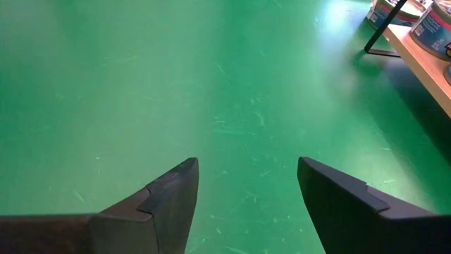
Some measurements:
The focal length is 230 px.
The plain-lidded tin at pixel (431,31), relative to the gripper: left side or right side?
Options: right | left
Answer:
right
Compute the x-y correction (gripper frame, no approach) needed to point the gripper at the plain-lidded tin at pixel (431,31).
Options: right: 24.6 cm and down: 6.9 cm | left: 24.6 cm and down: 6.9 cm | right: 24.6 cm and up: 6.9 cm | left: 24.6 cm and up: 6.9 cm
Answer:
right: 24.6 cm and up: 6.9 cm
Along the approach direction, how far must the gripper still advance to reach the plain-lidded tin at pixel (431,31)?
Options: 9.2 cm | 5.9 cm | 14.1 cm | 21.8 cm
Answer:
21.8 cm
